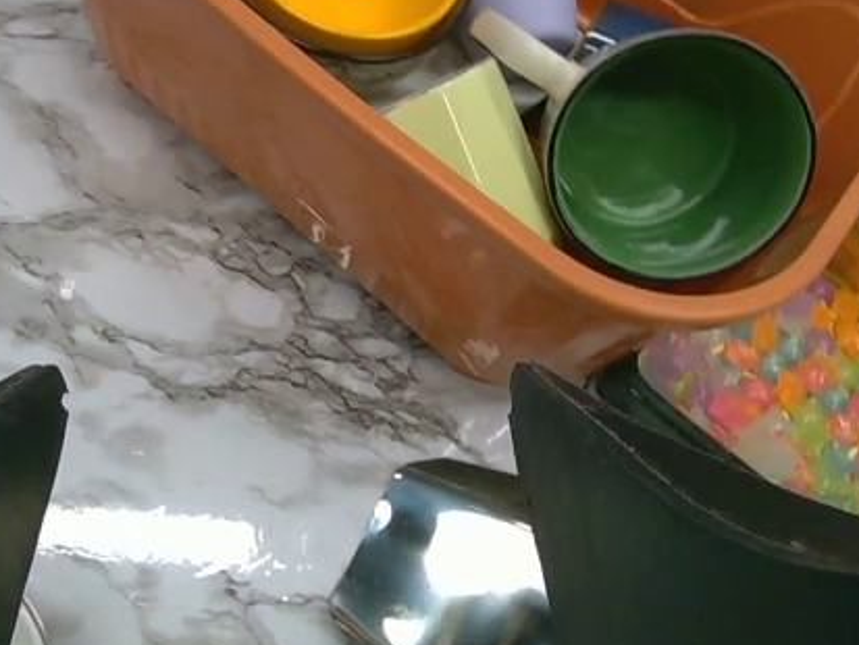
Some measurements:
How far forward along the tool axis does the handle @ (527, 55) sit relative to the gripper's fingertips? No need to be exact. Write numbers in words.

Twenty-one centimetres.

Is the fingertip distance to the shiny metal scoop @ (439, 596) shorter than 40 centimetres? Yes or no?

Yes.

How far must the arm move sideways so the gripper is aligned with the handle @ (527, 55)? No need to be exact. Write numbers in words.

Right: ten centimetres.

